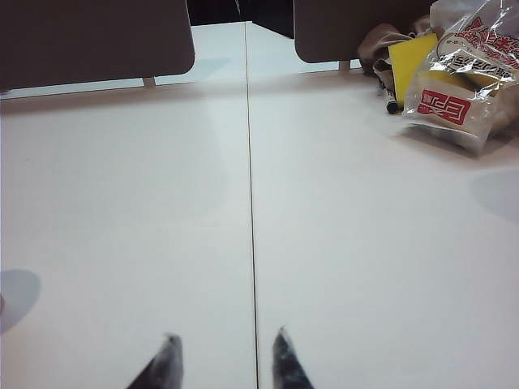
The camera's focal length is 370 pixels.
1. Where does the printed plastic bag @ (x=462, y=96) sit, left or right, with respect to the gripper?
Easy: right.
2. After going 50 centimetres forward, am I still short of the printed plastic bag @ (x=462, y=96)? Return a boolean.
False
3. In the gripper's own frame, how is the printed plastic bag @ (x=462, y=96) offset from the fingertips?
It's 22.7 centimetres right, 4.5 centimetres down and 35.9 centimetres forward.
